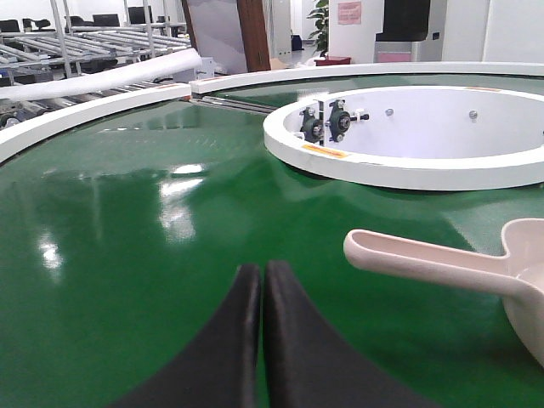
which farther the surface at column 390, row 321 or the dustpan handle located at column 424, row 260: surface at column 390, row 321
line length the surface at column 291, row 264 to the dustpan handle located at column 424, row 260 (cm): 17
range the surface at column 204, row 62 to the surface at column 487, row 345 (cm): 179
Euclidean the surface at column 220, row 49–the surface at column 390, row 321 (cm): 198
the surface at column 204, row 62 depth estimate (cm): 191
